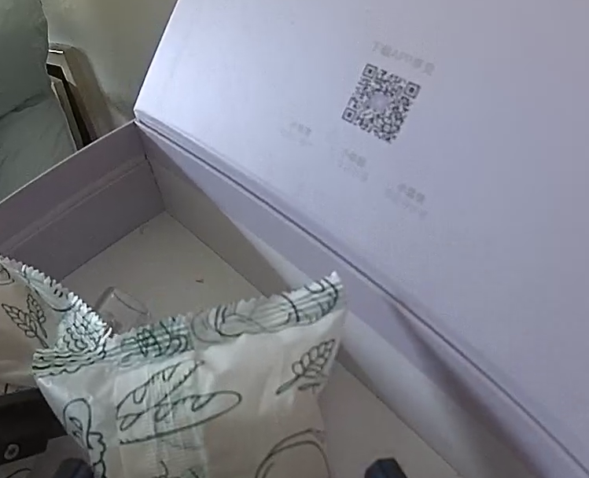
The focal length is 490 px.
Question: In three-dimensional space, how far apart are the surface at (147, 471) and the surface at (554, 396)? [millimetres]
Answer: 100 mm

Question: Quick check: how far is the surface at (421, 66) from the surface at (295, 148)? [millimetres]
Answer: 48 mm

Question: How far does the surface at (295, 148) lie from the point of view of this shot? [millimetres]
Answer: 151 mm

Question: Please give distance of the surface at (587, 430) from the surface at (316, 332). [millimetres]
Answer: 73 mm

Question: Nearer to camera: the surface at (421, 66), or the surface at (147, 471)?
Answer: the surface at (147, 471)

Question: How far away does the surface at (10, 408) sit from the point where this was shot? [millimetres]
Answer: 109 mm

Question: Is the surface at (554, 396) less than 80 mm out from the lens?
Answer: no

